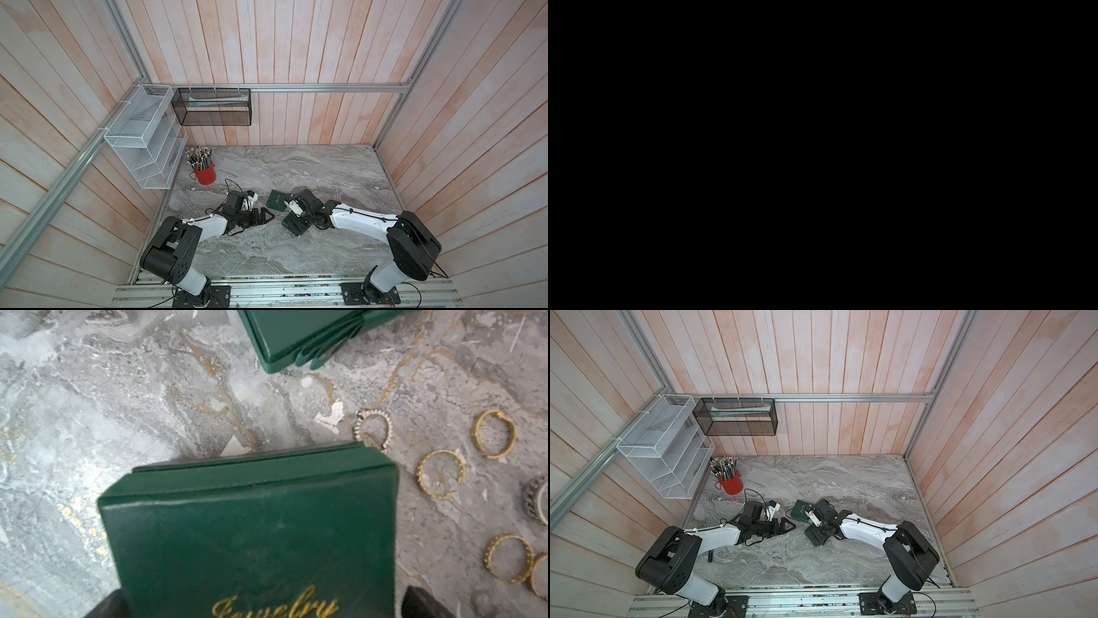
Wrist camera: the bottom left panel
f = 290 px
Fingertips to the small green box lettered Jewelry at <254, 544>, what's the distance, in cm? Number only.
2.7
